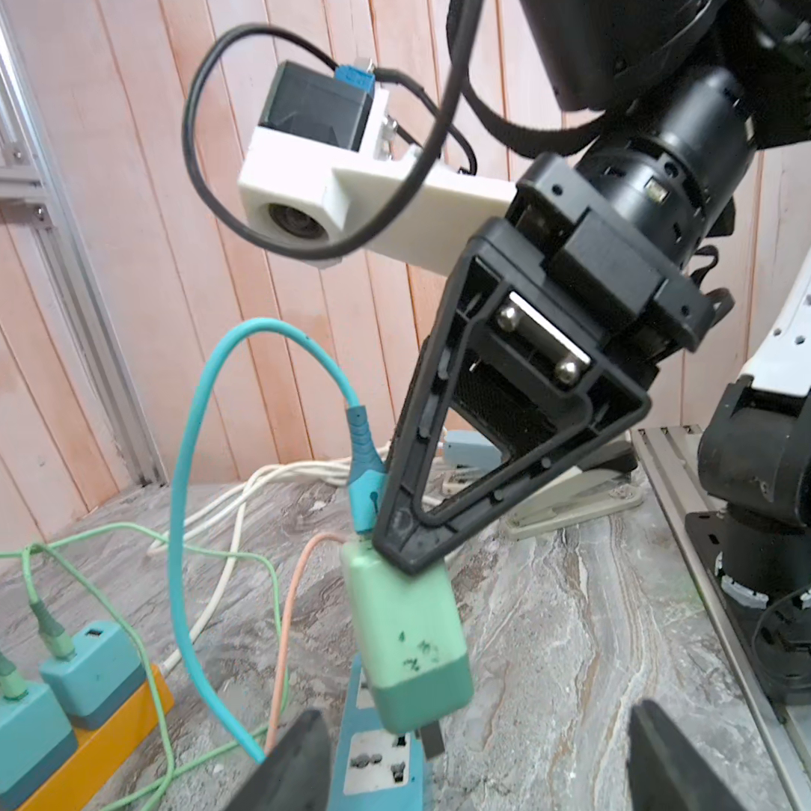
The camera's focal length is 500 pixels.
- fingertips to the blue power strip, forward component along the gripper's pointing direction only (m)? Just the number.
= 0.083
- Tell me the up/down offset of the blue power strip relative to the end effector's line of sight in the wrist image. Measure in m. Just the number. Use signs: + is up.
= -0.174
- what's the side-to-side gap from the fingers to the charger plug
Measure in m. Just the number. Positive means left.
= +0.019
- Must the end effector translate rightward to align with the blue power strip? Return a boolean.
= False
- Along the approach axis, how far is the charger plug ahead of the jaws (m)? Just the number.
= 0.035
